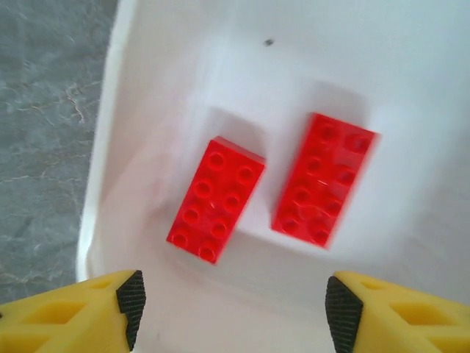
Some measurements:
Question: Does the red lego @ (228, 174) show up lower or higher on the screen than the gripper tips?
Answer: In the photo, the red lego @ (228, 174) appears higher than the gripper tips.

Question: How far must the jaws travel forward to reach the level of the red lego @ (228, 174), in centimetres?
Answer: 6.1 cm ahead.

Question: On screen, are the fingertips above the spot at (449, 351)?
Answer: Yes.

